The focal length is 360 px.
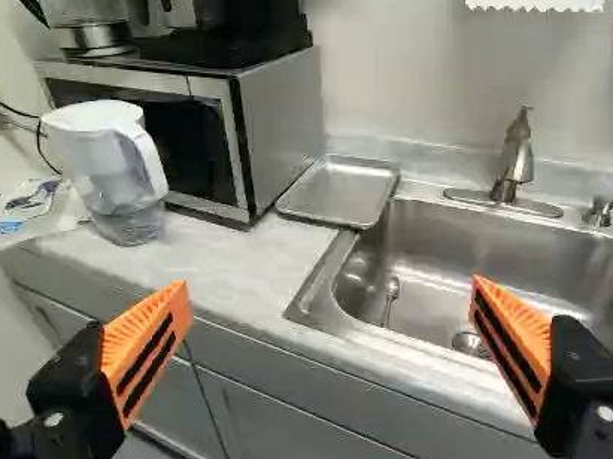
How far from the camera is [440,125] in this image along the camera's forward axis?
83.6 cm

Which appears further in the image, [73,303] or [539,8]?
[73,303]

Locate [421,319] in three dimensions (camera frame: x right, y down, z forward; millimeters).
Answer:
(250, 195, 769)

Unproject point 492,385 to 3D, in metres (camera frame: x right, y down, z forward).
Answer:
(0.240, 0.200, 0.453)

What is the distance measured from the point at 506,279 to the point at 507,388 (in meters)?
0.41

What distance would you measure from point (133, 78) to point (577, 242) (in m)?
0.91

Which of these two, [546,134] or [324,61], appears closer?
[546,134]

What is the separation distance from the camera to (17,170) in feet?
2.81

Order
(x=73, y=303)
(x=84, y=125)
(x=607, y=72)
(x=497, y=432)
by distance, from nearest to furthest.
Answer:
(x=497, y=432) → (x=84, y=125) → (x=607, y=72) → (x=73, y=303)

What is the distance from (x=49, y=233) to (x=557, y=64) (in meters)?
1.08

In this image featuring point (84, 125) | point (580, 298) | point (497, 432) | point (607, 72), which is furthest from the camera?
point (580, 298)

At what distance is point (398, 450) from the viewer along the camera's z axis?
582mm

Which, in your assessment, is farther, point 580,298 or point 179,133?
point 580,298

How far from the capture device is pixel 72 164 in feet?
2.00

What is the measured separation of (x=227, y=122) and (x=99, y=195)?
0.27 m

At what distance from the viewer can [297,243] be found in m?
0.69

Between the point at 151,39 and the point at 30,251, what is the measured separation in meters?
0.48

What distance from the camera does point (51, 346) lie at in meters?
1.08

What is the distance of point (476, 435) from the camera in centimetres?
48.2

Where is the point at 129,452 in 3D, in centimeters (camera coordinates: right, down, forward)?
(-53.9, 68.0, 115.6)

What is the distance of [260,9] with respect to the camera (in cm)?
62.5

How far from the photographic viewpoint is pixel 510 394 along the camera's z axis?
1.456 ft

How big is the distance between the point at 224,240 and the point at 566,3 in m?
0.69
